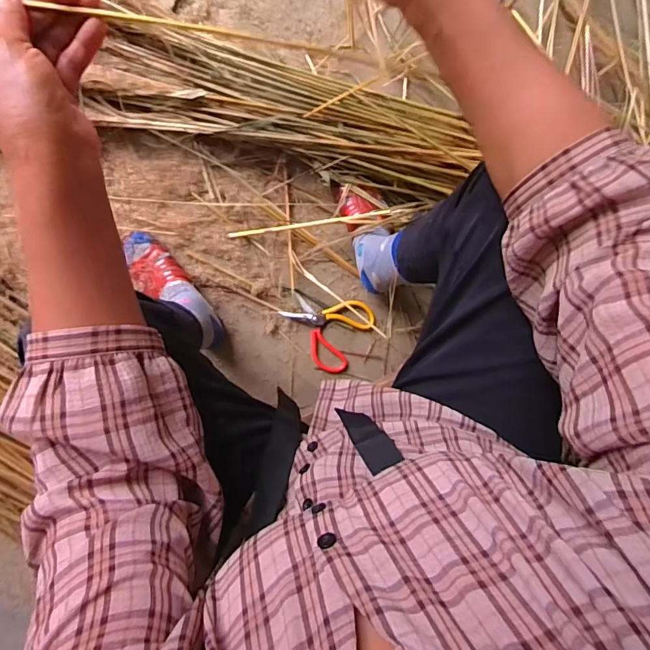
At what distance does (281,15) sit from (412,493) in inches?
33.15

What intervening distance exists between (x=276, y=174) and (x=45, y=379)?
61.6 centimetres

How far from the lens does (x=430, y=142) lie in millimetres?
756

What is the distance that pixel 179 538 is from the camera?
30.5cm

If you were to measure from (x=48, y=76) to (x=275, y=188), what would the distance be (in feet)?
1.84

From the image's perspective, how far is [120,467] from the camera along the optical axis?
0.30 m

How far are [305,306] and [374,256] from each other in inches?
7.14

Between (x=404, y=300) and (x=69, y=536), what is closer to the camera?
(x=69, y=536)

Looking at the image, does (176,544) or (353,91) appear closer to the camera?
(176,544)

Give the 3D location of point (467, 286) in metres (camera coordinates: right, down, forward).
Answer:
(0.141, -0.038, 0.431)

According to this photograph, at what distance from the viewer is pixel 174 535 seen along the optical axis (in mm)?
302

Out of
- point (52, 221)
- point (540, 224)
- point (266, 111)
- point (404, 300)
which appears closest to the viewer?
point (52, 221)

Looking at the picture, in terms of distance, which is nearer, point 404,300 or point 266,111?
point 266,111

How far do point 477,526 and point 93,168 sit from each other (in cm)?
33.4

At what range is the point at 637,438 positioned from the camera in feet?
0.74

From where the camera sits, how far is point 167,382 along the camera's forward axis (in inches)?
13.18

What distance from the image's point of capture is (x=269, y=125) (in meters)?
0.75

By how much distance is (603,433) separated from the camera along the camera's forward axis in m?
0.24

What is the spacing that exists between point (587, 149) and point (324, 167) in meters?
0.54

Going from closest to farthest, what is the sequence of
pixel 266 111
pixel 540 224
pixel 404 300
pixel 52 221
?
pixel 52 221
pixel 540 224
pixel 266 111
pixel 404 300

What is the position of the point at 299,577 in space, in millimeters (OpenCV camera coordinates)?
(-16, 152, 264)

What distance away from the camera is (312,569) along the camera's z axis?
26.5cm

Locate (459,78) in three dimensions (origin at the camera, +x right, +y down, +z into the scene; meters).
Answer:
(0.101, -0.184, 0.327)
